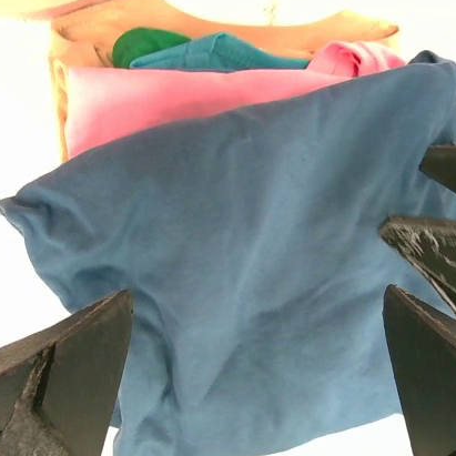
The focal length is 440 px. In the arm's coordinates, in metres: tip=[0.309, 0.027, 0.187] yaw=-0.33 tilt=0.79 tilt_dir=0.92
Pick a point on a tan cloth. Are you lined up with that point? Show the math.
Tan cloth: at (85, 34)
Where the gripper would land if it went straight down: (222, 270)
Offset right in the picture ≈ -0.060 m
Offset up in the picture ≈ 0.132 m
Picture right, in the arm's axes = (cos(yaw), sin(yaw)) = (cos(-0.33), sin(-0.33)) = (0.946, -0.324)
Picture up, in the arm's axes = (-sin(yaw), cos(yaw)) = (0.324, 0.946)
Move = offset right × picture right + offset up × picture up = -0.060 × (0.946, -0.324) + 0.132 × (0.324, 0.946) = (-0.014, 0.144) m
Target = tip + move = (0.309, 0.027) + (-0.014, 0.144) = (0.295, 0.171) m
Length of the move = √((-0.014)² + 0.144²) = 0.145 m
Lined up (within 0.02 m)? 0.145 ≥ 0.02, so no
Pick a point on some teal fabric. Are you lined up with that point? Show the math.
Teal fabric: at (219, 53)
Where the gripper would land if it went straight down: (222, 270)
Offset right in the picture ≈ 0.015 m
Offset up in the picture ≈ 0.115 m
Picture right, in the arm's axes = (cos(yaw), sin(yaw)) = (cos(-0.33), sin(-0.33)) = (0.946, -0.324)
Picture up, in the arm's axes = (-sin(yaw), cos(yaw)) = (0.324, 0.946)
Move = offset right × picture right + offset up × picture up = 0.015 × (0.946, -0.324) + 0.115 × (0.324, 0.946) = (0.051, 0.104) m
Target = tip + move = (0.309, 0.027) + (0.051, 0.104) = (0.360, 0.131) m
Length of the move = √(0.051² + 0.104²) = 0.116 m
Lined up (within 0.02 m)? 0.116 ≥ 0.02, so no
